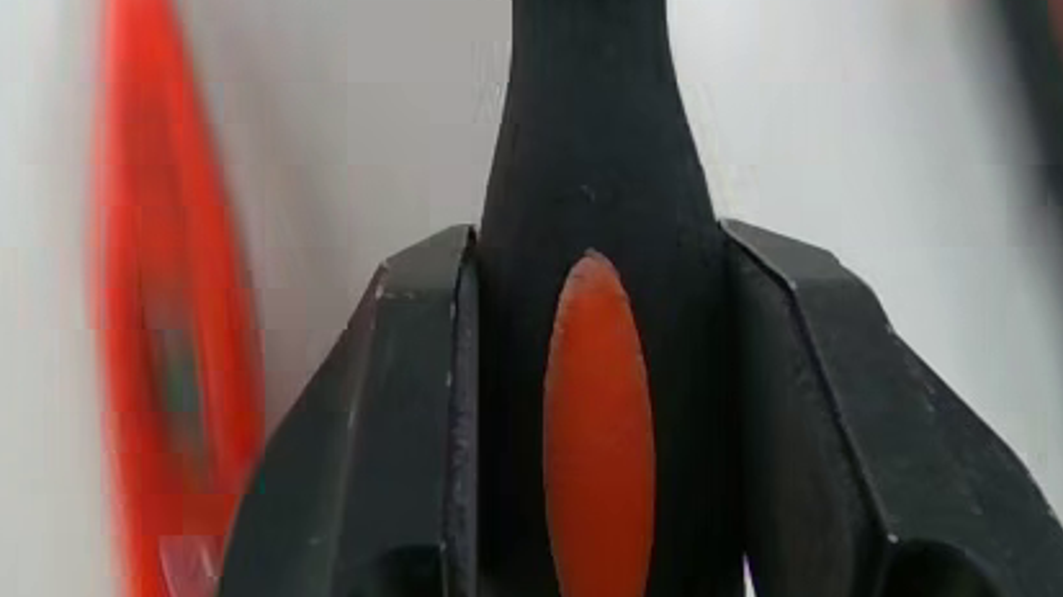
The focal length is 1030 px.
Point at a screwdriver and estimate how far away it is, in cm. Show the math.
Pixel: (595, 364)
Edge pixels: (486, 193), (705, 191)
Size in pixels = √((705 - 486)² + (193 - 191)²) = 219 px
Physical size ≈ 1.8 cm
Distance from the camera = focal length · physical size / size in pixels = 1030 · 1.8 / 219 = 8.5 cm
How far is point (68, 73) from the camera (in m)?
0.120
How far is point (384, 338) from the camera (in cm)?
7.2
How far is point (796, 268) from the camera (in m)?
0.079
